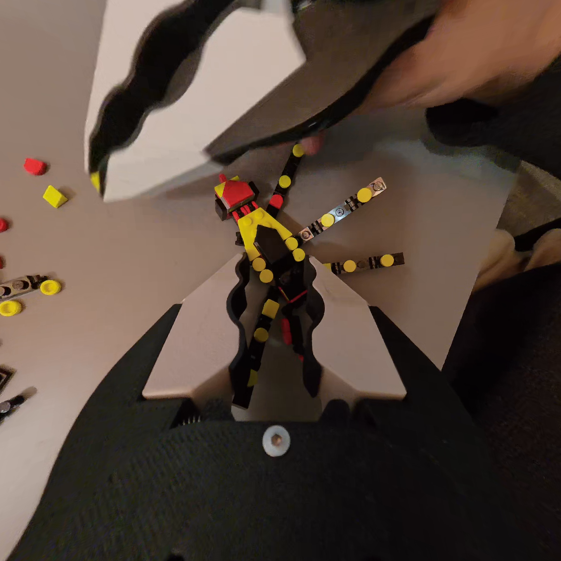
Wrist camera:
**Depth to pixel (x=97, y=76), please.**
87 mm.

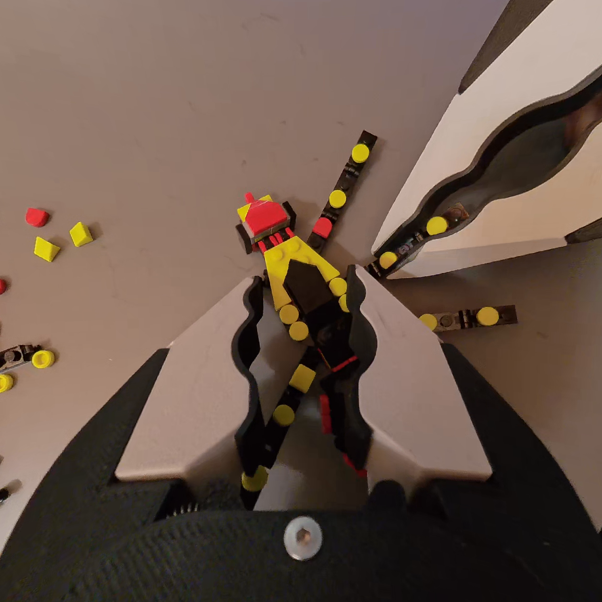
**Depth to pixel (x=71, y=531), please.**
53 mm.

